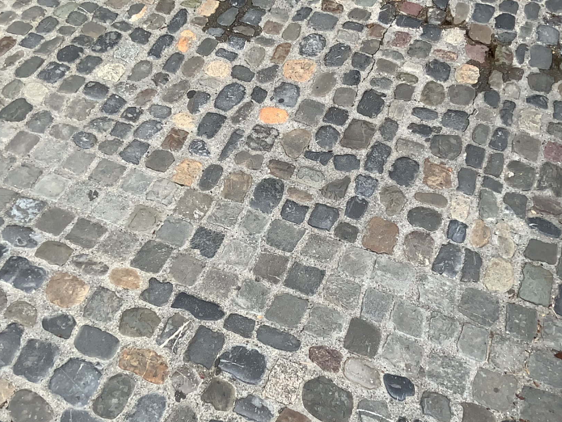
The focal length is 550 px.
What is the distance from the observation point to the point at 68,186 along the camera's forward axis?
175 cm

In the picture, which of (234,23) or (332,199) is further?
(234,23)

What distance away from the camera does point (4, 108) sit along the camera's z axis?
1933mm

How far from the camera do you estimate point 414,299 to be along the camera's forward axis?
153cm

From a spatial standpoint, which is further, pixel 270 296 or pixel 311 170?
pixel 311 170

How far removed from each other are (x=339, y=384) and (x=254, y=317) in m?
0.29

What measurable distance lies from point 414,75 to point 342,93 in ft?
0.96

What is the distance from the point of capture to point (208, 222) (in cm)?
167

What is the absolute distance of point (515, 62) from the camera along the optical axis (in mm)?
2066

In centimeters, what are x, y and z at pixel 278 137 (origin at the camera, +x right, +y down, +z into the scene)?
(-1, -25, 185)

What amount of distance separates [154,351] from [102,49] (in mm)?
1246

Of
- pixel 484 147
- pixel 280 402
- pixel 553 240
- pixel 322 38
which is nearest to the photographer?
pixel 280 402

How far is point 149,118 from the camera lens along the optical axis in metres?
1.90

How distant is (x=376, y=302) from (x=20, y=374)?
3.11 ft

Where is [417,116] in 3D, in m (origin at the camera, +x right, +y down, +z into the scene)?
(0.47, -0.33, 1.90)

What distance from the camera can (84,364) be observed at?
1.41 meters

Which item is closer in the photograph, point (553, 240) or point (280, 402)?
point (280, 402)

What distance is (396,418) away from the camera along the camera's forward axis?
134 cm

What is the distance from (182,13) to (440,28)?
1039 mm

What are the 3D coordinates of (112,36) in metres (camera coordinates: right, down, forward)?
(-0.66, -0.68, 2.14)

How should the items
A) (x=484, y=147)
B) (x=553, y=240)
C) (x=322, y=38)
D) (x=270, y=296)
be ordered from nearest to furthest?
1. (x=270, y=296)
2. (x=553, y=240)
3. (x=484, y=147)
4. (x=322, y=38)

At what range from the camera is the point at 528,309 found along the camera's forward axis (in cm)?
151

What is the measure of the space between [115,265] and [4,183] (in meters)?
0.51
